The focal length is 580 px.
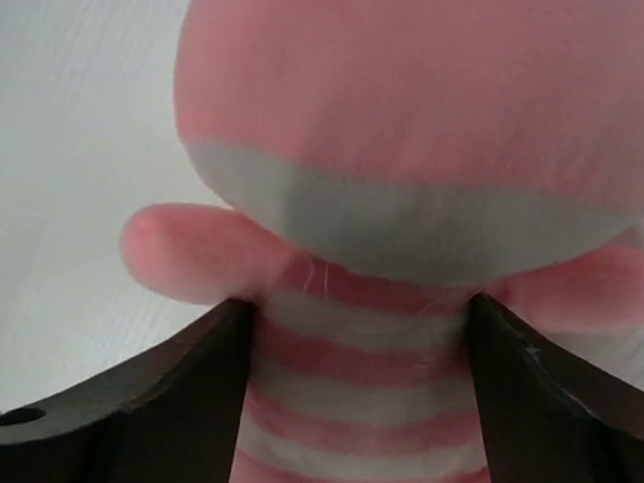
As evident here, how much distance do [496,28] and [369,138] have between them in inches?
1.23

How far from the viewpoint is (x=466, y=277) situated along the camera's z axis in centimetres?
11.9

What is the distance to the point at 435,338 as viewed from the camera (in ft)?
0.433

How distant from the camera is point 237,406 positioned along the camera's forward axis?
13.0 centimetres

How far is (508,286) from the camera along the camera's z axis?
134 millimetres

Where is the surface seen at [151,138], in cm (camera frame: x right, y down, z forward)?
(-6.4, -3.9, 22.2)

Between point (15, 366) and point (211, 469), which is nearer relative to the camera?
point (211, 469)

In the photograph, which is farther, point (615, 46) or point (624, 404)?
point (615, 46)

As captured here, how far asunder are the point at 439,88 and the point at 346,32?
2.0 centimetres

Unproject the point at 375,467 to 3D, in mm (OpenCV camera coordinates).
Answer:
(13, 54, 138)

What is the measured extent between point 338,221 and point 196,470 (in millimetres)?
51

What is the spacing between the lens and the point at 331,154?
108mm

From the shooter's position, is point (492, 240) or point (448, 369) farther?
point (448, 369)

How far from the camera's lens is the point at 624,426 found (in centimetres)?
6.5

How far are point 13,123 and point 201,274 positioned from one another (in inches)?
6.41

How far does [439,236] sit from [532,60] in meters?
0.037

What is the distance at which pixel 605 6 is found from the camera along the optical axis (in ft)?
0.348

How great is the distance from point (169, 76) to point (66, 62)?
0.161ft

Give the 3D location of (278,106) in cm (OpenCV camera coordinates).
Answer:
(-0.8, -2.6, 11.1)

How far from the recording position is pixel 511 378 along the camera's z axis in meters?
0.101

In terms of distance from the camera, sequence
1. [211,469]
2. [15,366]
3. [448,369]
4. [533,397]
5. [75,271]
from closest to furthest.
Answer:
[533,397], [211,469], [448,369], [75,271], [15,366]

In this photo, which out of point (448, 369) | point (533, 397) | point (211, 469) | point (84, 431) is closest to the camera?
point (84, 431)

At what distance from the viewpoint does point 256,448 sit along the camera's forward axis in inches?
5.66
